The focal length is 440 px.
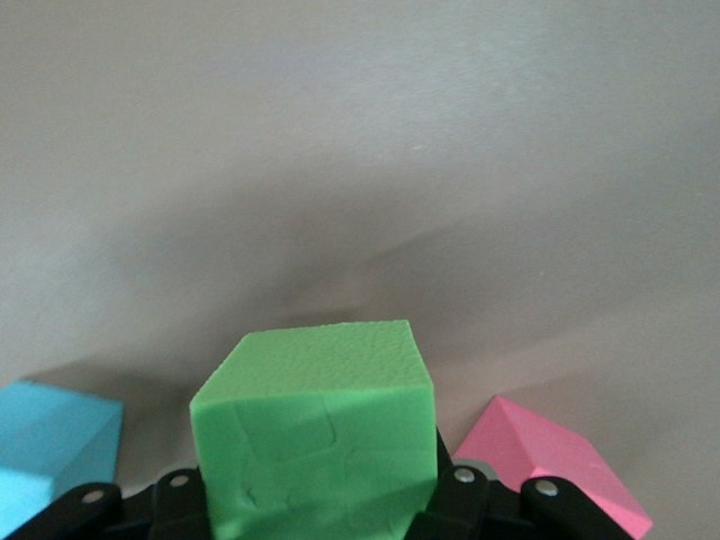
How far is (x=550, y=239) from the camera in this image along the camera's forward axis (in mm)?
213

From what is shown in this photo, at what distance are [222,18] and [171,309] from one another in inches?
5.47

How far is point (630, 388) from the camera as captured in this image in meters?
0.23

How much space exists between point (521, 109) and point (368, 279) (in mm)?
106

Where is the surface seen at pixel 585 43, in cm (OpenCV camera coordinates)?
(9.8, -10.1, 19.0)

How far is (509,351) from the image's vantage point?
0.23 meters

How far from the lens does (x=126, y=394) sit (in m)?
0.23

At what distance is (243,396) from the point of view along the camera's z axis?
0.11 metres

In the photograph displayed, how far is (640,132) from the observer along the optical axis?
200 millimetres

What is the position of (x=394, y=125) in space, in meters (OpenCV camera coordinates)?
(0.014, -0.067, 0.198)

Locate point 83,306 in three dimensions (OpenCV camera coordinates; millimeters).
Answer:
(-143, 18, 221)

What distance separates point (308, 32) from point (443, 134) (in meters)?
0.07

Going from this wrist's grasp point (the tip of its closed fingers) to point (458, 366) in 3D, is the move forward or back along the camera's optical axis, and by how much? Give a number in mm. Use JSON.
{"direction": "forward", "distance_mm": 67}

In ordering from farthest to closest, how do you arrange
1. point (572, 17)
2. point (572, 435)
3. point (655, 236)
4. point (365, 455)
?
1. point (572, 435)
2. point (655, 236)
3. point (572, 17)
4. point (365, 455)

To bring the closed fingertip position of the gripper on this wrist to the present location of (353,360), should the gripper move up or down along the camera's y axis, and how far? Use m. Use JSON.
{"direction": "up", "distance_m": 0.034}

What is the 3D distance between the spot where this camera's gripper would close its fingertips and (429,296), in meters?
0.09

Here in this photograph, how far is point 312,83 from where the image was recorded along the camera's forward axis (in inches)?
7.62

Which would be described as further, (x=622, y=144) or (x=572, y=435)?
(x=572, y=435)

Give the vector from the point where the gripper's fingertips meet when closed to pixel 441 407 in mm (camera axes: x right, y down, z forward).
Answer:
(54, 15, 73)

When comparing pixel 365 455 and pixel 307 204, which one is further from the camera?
pixel 307 204

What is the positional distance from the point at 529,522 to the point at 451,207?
0.459 feet

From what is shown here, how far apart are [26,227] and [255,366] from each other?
0.16 m

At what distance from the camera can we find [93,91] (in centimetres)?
19.4

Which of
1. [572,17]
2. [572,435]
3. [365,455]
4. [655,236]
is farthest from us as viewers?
[572,435]

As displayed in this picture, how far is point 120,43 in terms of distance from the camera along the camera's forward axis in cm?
18.9

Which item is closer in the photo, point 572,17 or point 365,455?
point 365,455

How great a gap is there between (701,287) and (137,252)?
28.4cm
